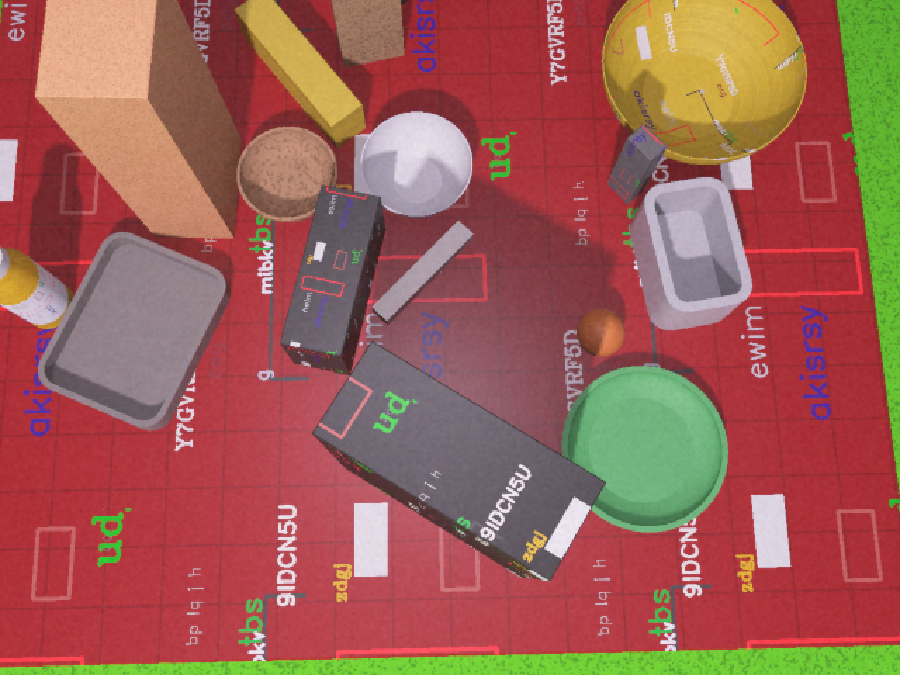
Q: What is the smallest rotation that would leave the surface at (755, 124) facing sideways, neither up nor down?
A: 49°
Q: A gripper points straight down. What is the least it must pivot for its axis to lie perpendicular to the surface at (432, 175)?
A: 1°
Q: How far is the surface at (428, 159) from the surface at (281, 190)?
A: 131 millimetres
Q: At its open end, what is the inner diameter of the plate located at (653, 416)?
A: 125 millimetres
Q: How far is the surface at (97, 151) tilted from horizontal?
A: 90°
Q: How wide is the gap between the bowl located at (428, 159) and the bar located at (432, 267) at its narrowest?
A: 16 millimetres
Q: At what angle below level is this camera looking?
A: 77°
